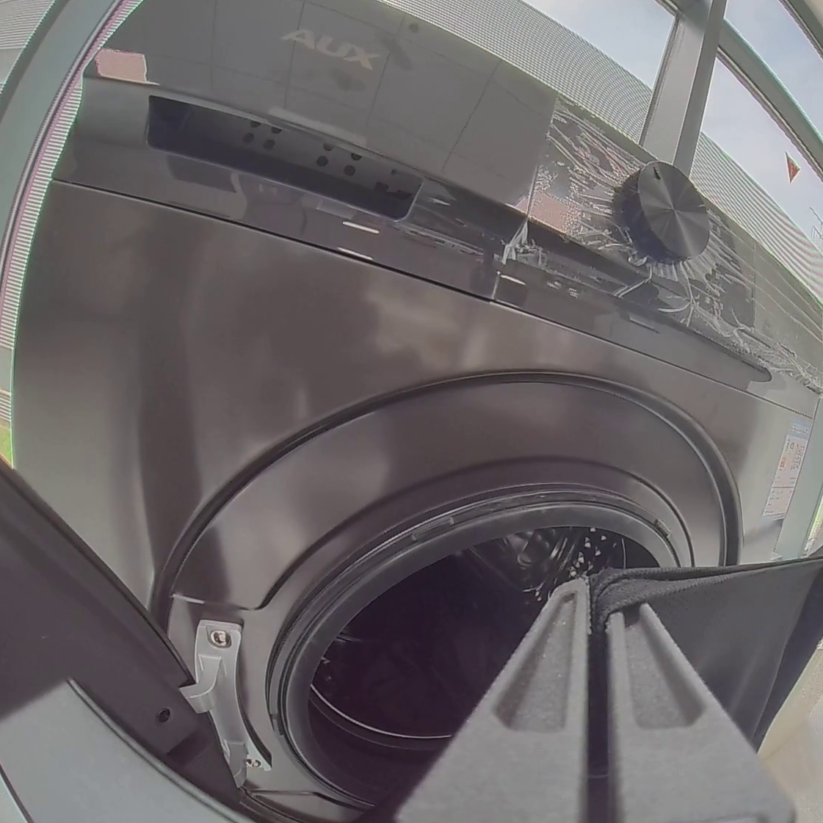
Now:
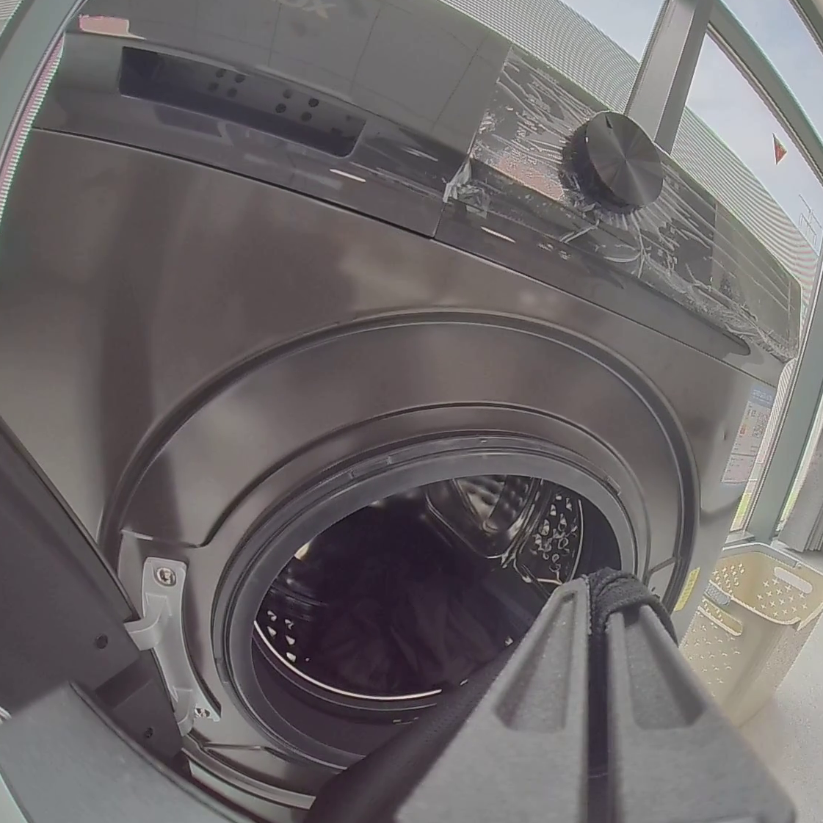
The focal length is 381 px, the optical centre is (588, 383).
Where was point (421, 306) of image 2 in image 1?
[481, 368]
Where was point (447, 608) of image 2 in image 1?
[488, 647]
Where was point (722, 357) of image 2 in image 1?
[764, 395]
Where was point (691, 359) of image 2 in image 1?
[735, 400]
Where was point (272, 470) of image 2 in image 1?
[332, 535]
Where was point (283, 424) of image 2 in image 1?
[341, 490]
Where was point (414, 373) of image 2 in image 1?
[474, 434]
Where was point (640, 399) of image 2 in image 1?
[688, 443]
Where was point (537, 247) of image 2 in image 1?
[592, 303]
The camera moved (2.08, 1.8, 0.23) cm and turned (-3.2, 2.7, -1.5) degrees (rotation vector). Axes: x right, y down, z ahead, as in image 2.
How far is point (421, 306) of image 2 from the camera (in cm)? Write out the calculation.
Match in image 1: (481, 368)
Lens distortion: too large to triangulate
Depth ~ 16.8 cm
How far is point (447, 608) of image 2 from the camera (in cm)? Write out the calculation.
Match in image 1: (488, 647)
Lens distortion: too large to triangulate
Depth ~ 36.6 cm
